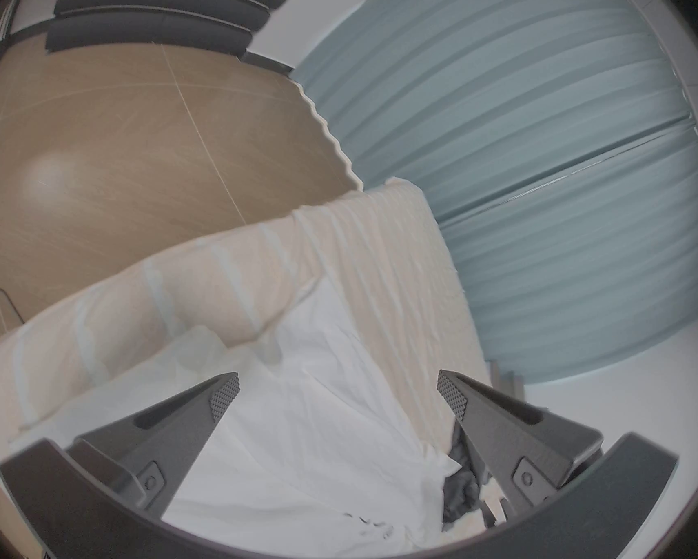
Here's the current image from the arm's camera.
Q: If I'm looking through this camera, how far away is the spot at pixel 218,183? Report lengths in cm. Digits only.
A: 63.7
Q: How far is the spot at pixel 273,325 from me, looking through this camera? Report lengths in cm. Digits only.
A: 22.0
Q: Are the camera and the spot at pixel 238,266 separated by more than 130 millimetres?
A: yep
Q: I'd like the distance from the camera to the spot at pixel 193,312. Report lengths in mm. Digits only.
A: 164
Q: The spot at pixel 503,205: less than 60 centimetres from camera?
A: nope
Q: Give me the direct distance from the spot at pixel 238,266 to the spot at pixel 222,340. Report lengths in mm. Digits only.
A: 85
